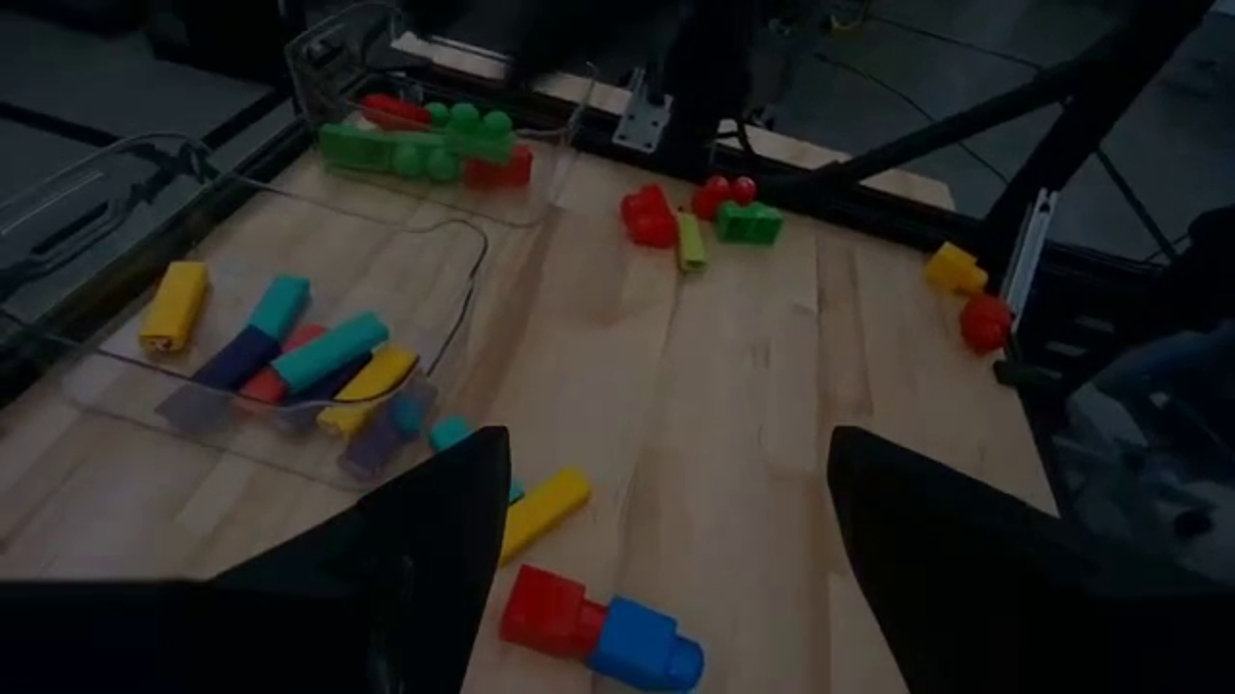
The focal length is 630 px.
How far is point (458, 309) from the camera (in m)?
0.51
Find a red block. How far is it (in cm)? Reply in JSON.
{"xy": [550, 617], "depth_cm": 32.9}
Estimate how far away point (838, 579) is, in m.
0.41
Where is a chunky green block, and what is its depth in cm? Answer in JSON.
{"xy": [361, 334], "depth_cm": 42.8}
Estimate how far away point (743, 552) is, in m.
0.41
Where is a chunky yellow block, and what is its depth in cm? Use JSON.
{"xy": [168, 320], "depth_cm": 42.0}
